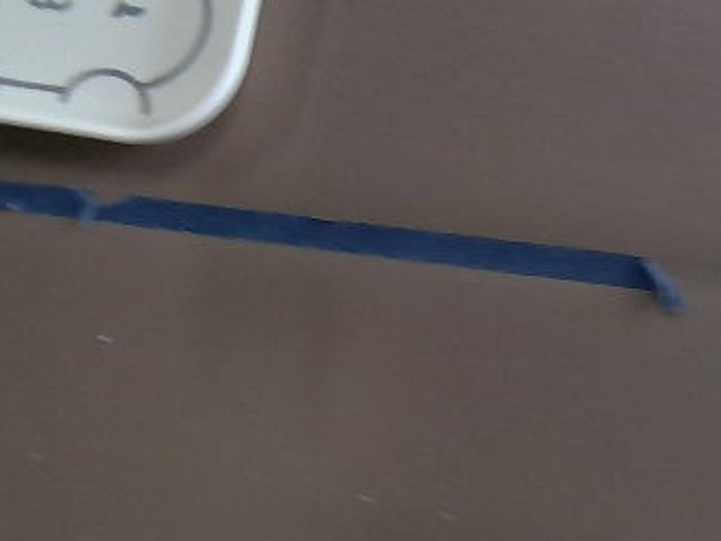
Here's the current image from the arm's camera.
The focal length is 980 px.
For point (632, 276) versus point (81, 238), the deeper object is point (81, 238).
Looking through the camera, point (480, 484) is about 12 inches away.
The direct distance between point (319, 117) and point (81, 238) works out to 3 inches.
